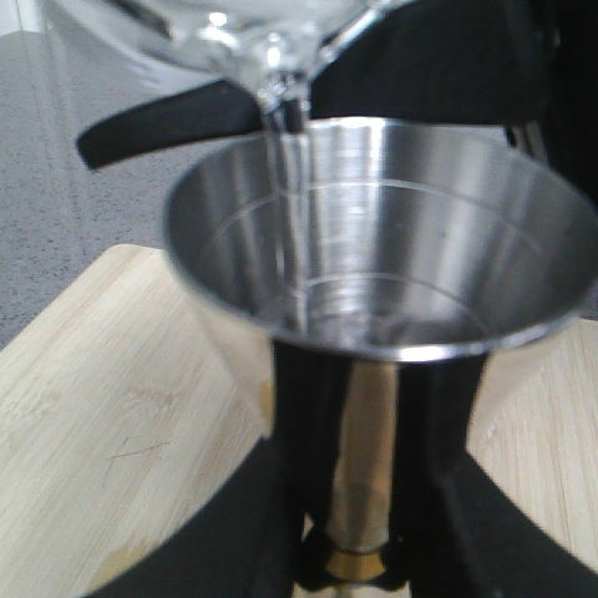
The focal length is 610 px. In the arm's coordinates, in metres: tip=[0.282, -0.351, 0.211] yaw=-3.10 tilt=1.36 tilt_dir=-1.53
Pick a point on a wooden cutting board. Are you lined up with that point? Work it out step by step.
Wooden cutting board: at (105, 424)
Where the gripper would land if it went straight down: (357, 448)
Gap right in the picture ≈ -0.086 m
Gap up in the picture ≈ 0.077 m
Picture right, in the arm's axes = (cos(yaw), sin(yaw)) = (cos(-3.10), sin(-3.10)) = (-0.999, -0.042)
Picture up, in the arm's axes = (-sin(yaw), cos(yaw)) = (0.042, -0.999)
Move = gap right * picture right + gap up * picture up = -0.086 * (-0.999, -0.042) + 0.077 * (0.042, -0.999) = (0.089, -0.073) m
Goal = tip + move = (0.282, -0.351) + (0.089, -0.073) = (0.371, -0.424) m
Length of the move = sqrt(0.089^2 + (-0.073)^2) = 0.115 m
Lined up (within 0.02 m)? 0.115 >= 0.02, so no
